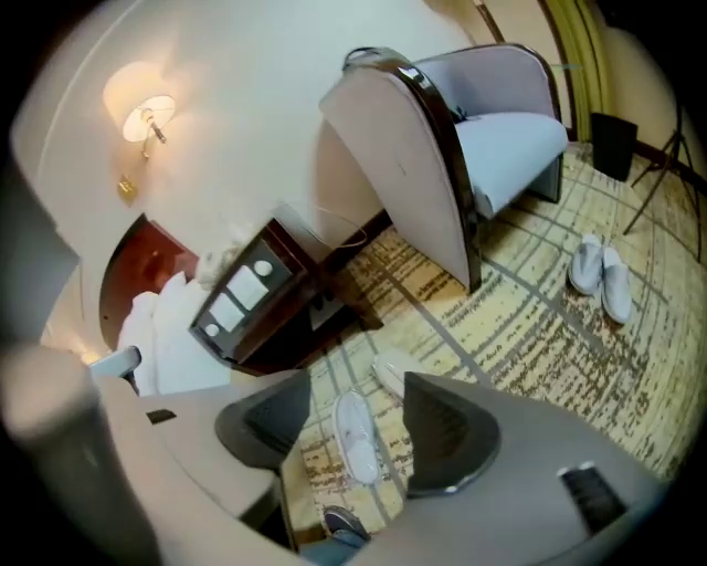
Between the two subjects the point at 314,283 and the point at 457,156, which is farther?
the point at 314,283

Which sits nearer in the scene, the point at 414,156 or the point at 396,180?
the point at 414,156

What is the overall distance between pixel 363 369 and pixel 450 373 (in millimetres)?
296

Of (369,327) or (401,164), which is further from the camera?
(369,327)

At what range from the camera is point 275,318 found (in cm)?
46.0

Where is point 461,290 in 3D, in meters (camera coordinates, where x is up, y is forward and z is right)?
(-0.010, 0.532, 0.379)

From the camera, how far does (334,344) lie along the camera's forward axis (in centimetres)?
72.4

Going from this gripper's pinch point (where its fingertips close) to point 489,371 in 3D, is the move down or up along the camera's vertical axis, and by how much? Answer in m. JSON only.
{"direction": "down", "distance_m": 0.178}

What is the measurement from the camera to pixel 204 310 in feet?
1.382

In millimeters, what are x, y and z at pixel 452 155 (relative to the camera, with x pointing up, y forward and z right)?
(232, 224, 173)

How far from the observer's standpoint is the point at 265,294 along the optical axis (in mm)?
422

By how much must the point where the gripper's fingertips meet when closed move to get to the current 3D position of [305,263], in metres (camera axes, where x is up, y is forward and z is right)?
(0.111, 0.296, -0.112)

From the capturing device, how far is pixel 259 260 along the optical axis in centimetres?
39.4

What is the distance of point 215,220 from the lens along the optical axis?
64.7cm

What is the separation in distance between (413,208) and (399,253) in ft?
1.132

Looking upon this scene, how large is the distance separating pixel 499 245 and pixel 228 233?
121.1cm

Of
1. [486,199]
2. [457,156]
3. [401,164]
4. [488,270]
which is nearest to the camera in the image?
[457,156]

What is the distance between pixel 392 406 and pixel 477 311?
1.323 ft

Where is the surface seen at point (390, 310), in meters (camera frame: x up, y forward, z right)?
(-0.092, 0.662, 0.148)

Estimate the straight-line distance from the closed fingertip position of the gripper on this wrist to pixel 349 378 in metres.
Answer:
0.565

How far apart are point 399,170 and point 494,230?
1.669 ft

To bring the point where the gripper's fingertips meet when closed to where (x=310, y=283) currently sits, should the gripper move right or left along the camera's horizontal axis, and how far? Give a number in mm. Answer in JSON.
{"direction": "left", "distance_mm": 106}

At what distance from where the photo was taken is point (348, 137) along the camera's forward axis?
47.0cm

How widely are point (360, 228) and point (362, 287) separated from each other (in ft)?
1.208

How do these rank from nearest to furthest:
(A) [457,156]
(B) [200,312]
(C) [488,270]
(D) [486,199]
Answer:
(A) [457,156] → (D) [486,199] → (B) [200,312] → (C) [488,270]

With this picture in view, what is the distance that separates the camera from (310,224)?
32.98 inches

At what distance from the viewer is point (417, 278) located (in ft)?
2.203
